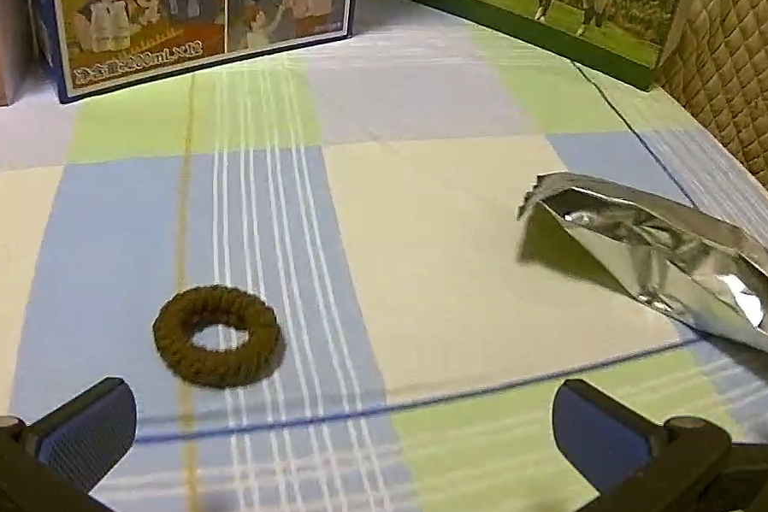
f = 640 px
the brown hair scrunchie width across	5.0 centimeters.
the silver foil pouch observed depth	25.7 centimeters.
the brown hair scrunchie observed depth	24.9 centimeters.
